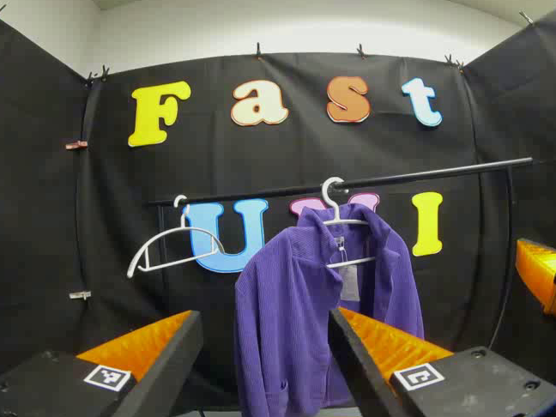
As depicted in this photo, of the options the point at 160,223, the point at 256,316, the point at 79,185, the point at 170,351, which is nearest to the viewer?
the point at 170,351

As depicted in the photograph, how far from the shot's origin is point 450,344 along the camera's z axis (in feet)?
3.47

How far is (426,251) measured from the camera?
1.03 m

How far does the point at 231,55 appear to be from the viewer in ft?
3.58

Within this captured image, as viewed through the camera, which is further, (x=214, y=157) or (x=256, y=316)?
(x=214, y=157)

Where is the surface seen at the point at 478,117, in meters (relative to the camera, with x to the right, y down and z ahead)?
(0.955, -0.451, 0.970)

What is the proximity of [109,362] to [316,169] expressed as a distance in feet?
3.41

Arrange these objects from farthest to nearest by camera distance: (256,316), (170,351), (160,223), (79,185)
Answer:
(79,185) → (160,223) → (256,316) → (170,351)

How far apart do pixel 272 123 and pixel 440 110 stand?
79.1 cm

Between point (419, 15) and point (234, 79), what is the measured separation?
1.48 meters

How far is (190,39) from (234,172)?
1.15m

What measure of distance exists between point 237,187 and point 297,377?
31.29 inches

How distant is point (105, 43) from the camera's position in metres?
1.33

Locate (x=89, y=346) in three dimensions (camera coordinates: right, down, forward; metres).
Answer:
(-0.826, 0.738, 0.871)

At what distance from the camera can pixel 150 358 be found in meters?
0.10

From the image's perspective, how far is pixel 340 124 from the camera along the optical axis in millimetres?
1082

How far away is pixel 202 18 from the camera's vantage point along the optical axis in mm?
1366

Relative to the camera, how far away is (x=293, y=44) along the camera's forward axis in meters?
1.15

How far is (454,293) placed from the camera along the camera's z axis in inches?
40.89

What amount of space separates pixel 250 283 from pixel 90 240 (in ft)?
3.04

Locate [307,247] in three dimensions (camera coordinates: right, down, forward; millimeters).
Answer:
(55, 82, 499)

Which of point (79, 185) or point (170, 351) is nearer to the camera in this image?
point (170, 351)

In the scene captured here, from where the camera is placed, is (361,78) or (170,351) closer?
(170,351)
